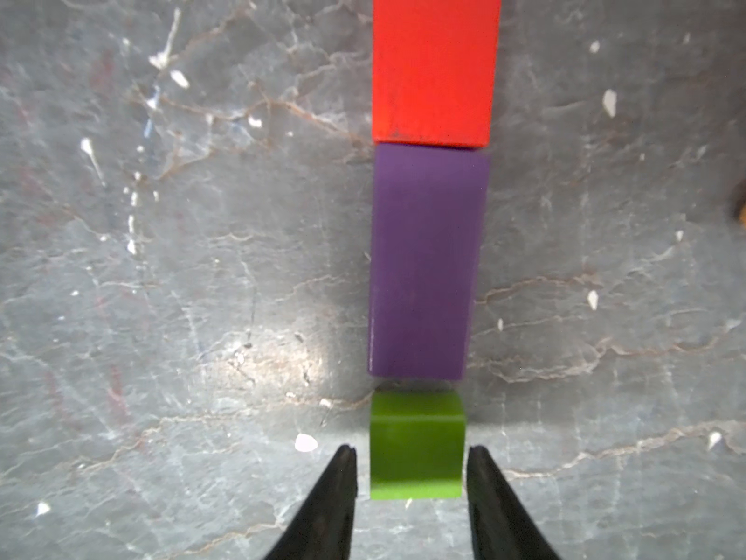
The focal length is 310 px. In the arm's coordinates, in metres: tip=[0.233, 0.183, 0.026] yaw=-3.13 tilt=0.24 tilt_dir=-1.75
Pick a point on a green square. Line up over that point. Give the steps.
Green square: at (414, 436)
Spot straight below the gripper: (420, 456)
Offset right in the image ≈ -0.002 m
Offset up in the image ≈ 0.006 m
Image right, in the arm's axes = (cos(yaw), sin(yaw)) = (cos(-3.13), sin(-3.13)) = (-1.000, -0.012)
Image up, in the arm's axes = (-sin(yaw), cos(yaw)) = (0.012, -1.000)
Move = offset right × image right + offset up × image up = -0.002 × (-1.000, -0.012) + 0.006 × (0.012, -1.000) = (0.002, -0.006) m
New position = tip + move = (0.233, 0.183) + (0.002, -0.006) = (0.235, 0.177) m
Distance to move = √(0.002² + (-0.006)²) = 0.006 m
Lined up before the move (within 0.02 m)? 0.006 < 0.02, so yes
